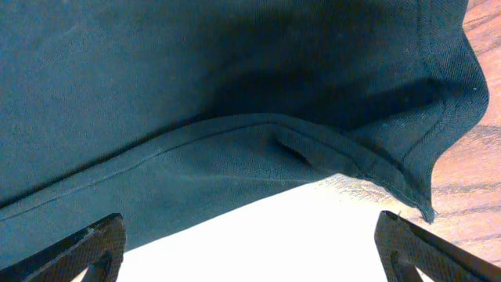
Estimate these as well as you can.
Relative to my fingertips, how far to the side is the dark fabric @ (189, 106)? Looks like 3.9 cm left.
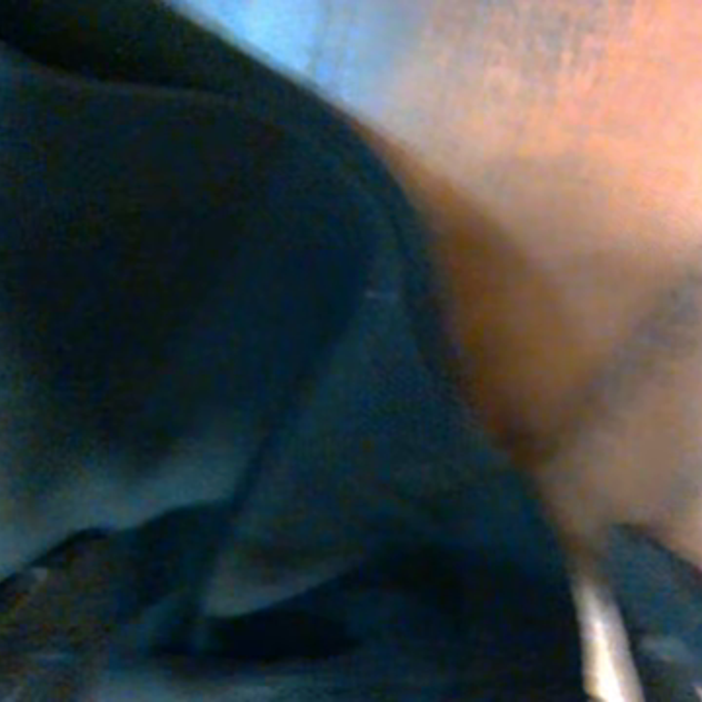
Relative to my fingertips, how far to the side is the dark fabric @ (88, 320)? Looks like 4.8 cm left.
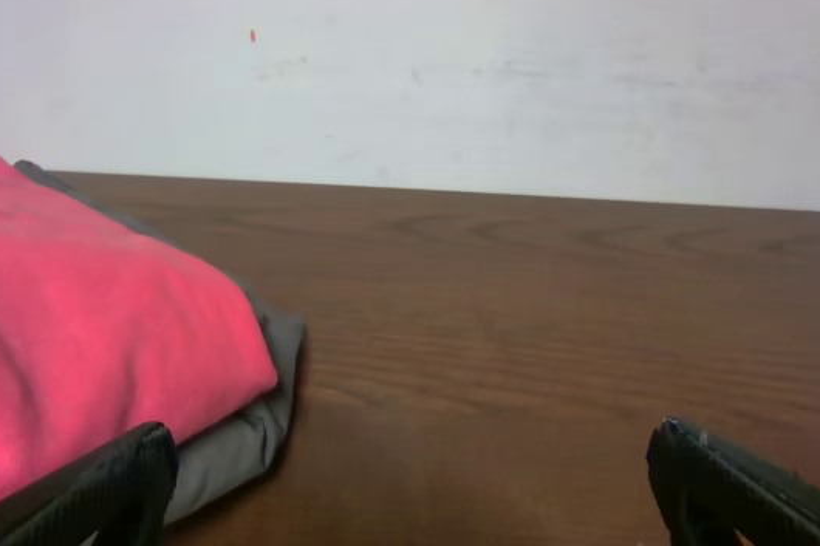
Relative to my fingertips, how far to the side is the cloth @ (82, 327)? Looks like 12.7 cm left.
